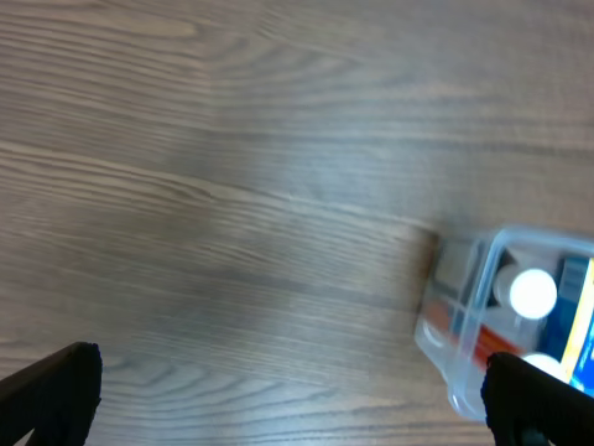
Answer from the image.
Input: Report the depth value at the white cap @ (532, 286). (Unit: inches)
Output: Looks like 9.5 inches.
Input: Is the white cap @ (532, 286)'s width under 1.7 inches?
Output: Yes
